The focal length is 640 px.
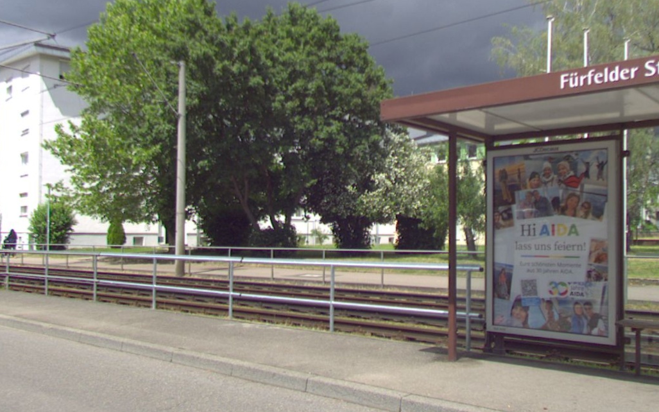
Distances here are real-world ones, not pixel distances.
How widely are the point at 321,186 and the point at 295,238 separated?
4528mm

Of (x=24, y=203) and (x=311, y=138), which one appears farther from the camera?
(x=24, y=203)

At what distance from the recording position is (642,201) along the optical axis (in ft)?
19.0

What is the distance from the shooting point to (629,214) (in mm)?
5912

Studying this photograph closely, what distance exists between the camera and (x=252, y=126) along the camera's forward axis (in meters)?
25.1

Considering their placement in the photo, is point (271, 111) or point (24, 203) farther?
point (24, 203)

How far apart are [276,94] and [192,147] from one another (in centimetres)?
401

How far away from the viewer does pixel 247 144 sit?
27156 millimetres

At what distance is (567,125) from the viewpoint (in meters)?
6.34

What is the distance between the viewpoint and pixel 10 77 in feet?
147

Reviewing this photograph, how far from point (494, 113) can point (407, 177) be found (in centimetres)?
2205

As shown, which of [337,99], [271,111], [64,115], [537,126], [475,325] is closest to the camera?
[537,126]

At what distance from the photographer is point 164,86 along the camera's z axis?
27135 mm

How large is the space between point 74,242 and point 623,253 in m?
39.8

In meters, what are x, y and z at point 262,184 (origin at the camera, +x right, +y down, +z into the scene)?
(-3.24, -1.02, 30.97)

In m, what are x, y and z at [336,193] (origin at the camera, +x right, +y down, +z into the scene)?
(0.31, -0.53, 27.79)

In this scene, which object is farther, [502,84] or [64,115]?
[64,115]

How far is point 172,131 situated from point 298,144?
17.9 feet

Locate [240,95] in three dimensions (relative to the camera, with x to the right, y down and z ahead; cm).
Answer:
(-349, -421, 2522)

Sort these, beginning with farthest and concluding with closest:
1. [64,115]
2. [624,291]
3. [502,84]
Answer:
[64,115] > [624,291] > [502,84]

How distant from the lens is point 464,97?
5.15m

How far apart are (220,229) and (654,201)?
27.2m

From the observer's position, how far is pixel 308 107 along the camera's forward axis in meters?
27.5
